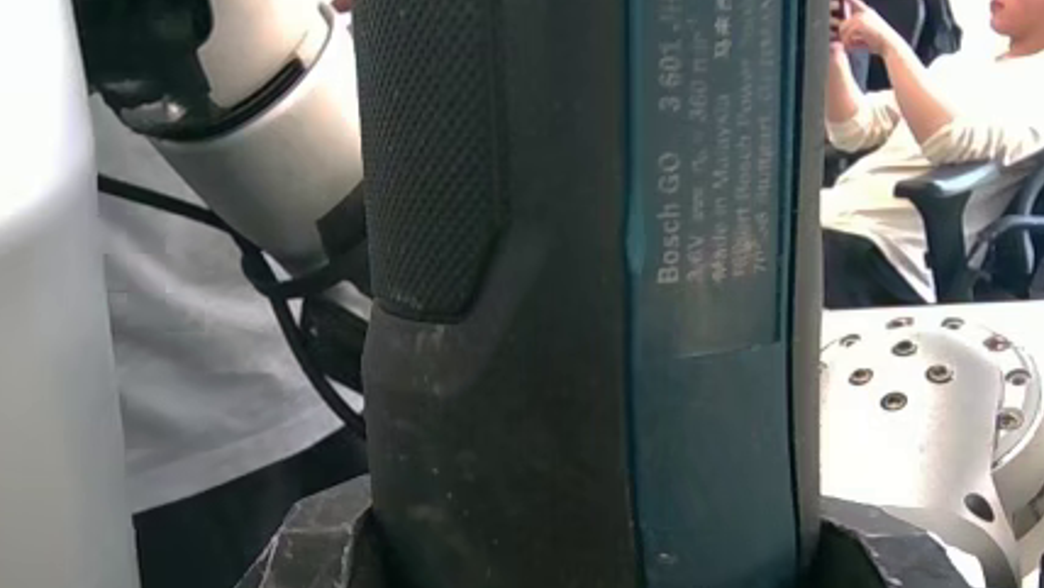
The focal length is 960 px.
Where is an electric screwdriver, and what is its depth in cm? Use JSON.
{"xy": [591, 1], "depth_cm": 5.9}
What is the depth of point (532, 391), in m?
0.066
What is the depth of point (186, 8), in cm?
22.1
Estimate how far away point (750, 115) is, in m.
0.063
